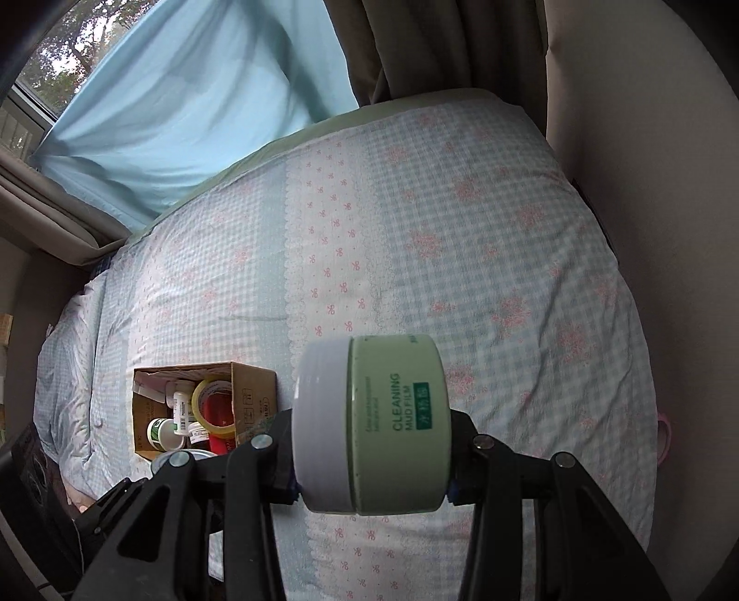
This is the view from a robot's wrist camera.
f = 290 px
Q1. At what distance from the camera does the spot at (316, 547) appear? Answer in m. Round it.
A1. 0.31 meters

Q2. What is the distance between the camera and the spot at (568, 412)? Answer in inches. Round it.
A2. 11 inches

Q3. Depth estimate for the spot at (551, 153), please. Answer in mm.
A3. 393 millimeters

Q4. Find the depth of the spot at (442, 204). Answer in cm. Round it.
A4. 41 centimeters

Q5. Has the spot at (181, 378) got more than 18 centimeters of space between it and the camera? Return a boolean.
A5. true

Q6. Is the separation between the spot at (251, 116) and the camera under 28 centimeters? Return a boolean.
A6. false

